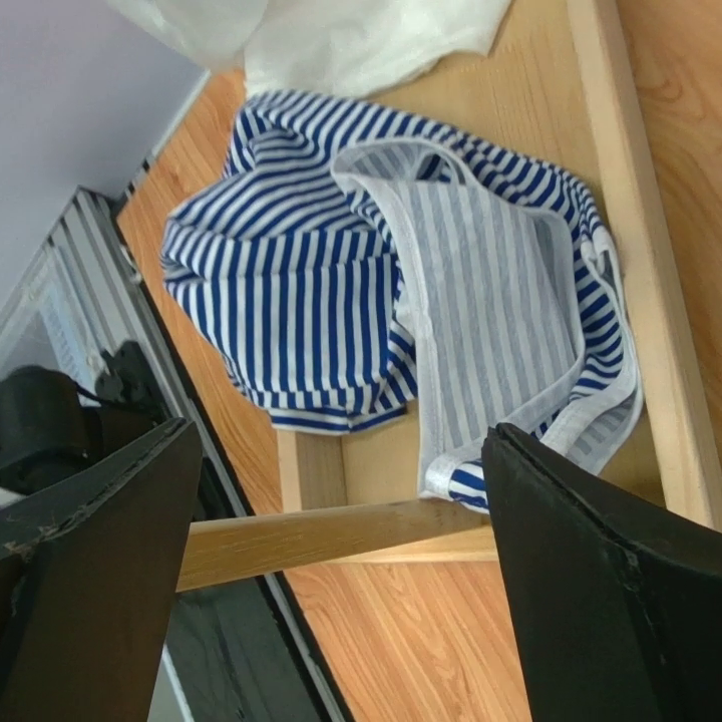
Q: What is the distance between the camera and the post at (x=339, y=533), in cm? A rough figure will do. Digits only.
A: 23
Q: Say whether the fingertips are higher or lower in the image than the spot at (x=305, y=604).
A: higher
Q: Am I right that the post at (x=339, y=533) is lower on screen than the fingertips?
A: yes
